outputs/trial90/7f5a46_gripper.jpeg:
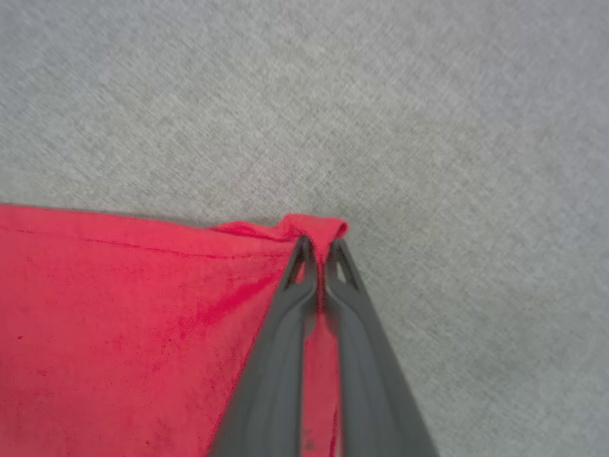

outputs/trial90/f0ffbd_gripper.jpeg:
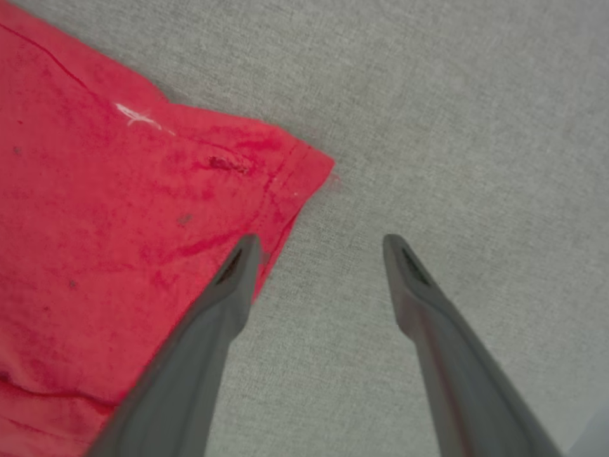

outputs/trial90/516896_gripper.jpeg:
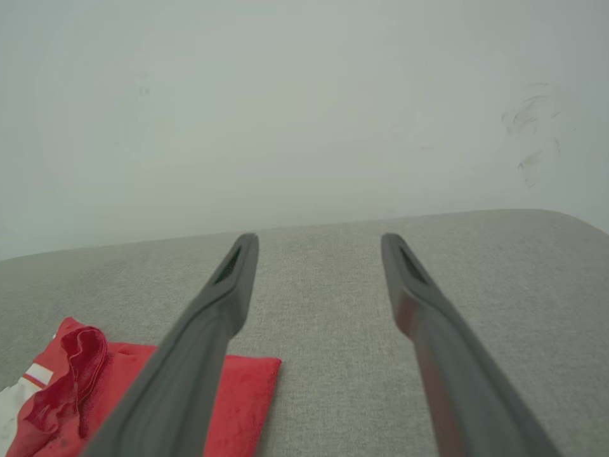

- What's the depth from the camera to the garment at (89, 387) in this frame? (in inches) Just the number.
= 9.2
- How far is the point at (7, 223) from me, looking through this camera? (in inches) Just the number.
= 32.9
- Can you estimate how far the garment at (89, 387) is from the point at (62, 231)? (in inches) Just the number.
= 30.0
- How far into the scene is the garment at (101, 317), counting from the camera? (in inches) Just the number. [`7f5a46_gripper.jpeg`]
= 4.8
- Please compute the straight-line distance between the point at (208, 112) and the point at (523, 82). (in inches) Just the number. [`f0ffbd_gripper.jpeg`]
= 6.0
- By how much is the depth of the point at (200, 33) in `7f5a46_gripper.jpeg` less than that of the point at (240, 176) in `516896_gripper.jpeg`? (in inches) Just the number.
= 21.9
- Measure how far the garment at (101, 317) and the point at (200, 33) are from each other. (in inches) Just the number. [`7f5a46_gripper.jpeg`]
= 4.8
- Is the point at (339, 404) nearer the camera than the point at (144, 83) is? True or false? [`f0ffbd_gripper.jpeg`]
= False.
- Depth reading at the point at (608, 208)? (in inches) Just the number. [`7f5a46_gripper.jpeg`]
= 5.6
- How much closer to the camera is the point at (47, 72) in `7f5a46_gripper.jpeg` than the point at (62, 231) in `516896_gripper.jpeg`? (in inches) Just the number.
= 27.4
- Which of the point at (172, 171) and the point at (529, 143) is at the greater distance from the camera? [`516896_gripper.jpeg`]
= point at (172, 171)
